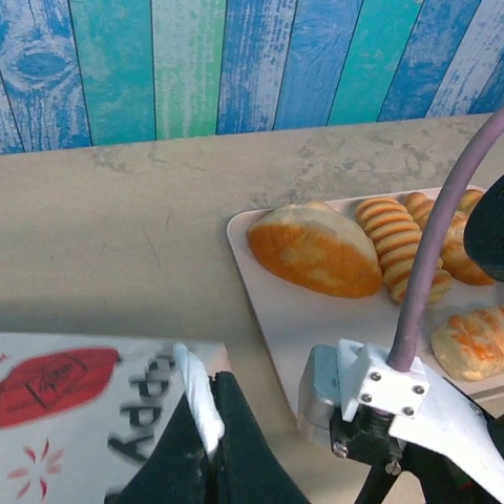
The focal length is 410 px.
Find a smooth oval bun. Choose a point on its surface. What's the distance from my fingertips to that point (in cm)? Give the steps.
Where the fingertips would meet: pixel (212, 394), depth ≈ 9.5 cm
Smooth oval bun: pixel (307, 244), depth ≈ 41.5 cm
Forward = object depth - fingertip depth = 41.5 - 9.5 = 32.0 cm
Right of the fingertips ≈ 9.8 cm
Down from the fingertips ≈ -4.2 cm
Straight-line distance = √(forward² + right² + down²) = √(32.0² + 9.8² + (-4.2)²) = 33.7 cm
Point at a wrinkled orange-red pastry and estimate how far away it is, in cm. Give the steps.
Position in the image: (482, 343)
Opposite edges: (475, 310), (497, 374)
Apparent size = √((497 - 475)² + (374 - 310)²) = 68 px
True size ≈ 5.9 cm
Distance from the camera = focal length · true size / apparent size = 410 · 5.9 / 68 = 35.6 cm
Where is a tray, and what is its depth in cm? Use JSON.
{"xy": [299, 319], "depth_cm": 41.5}
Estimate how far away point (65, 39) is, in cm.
49.3
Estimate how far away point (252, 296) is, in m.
0.426
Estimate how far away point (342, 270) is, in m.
0.414
